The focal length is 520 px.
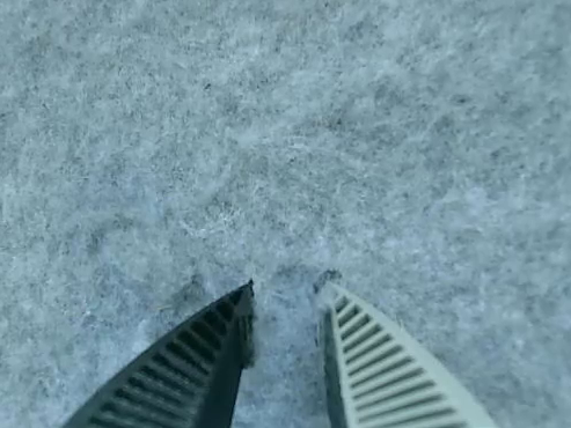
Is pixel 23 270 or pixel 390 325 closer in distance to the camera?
pixel 390 325

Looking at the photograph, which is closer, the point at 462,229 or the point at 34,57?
the point at 462,229

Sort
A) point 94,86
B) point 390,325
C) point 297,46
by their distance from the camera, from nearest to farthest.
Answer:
point 390,325 < point 297,46 < point 94,86

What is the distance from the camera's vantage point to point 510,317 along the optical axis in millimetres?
112

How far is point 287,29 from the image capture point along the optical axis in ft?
0.432

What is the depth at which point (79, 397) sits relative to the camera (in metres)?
0.157

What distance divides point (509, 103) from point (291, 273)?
6.3 centimetres

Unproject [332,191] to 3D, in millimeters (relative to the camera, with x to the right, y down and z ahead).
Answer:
(12, -5, 127)

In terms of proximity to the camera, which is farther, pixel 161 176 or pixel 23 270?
pixel 23 270

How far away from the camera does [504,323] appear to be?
0.112 m

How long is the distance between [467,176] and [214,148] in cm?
6.4

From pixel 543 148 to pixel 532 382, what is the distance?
0.160ft

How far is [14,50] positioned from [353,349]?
144 mm

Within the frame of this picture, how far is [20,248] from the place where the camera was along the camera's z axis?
166 millimetres

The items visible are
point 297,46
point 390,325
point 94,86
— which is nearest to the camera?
point 390,325

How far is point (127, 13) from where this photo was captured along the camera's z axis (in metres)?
0.151

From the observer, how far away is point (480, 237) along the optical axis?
11.4cm

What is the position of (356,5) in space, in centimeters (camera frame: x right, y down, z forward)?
(1.7, -5.0, 12.5)

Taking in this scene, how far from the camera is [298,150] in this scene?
0.130 metres

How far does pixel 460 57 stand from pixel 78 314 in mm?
127

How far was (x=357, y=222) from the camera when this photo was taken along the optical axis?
125 millimetres

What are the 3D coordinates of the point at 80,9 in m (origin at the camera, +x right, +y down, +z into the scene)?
(-0.062, -0.062, 0.158)

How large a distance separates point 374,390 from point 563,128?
6.5cm
